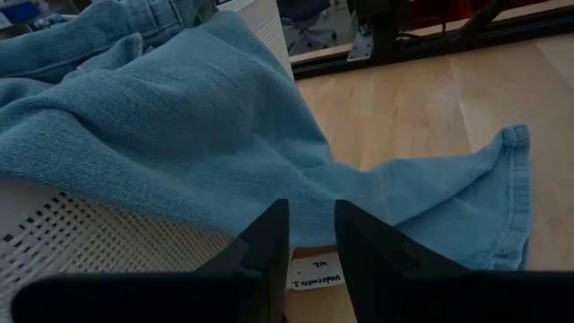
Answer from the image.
1. Using the camera's axis convention (x right, y down, z forward), give the vector in centimetres that goes from the gripper's fingertips to the white tag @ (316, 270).
[1.7, 8.5, 17.6]
